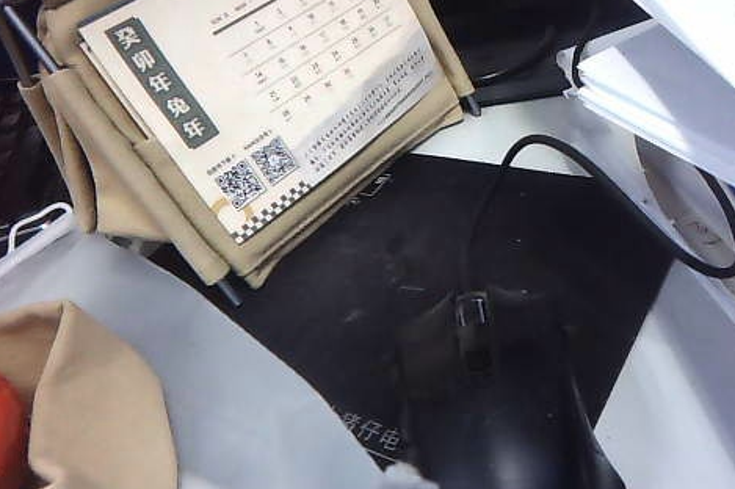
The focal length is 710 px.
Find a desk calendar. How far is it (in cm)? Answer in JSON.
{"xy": [265, 76], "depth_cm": 33.9}
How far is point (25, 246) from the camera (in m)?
0.368
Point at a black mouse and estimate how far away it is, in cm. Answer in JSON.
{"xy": [494, 417], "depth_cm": 20.6}
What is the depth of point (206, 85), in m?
0.322
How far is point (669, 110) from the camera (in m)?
0.224
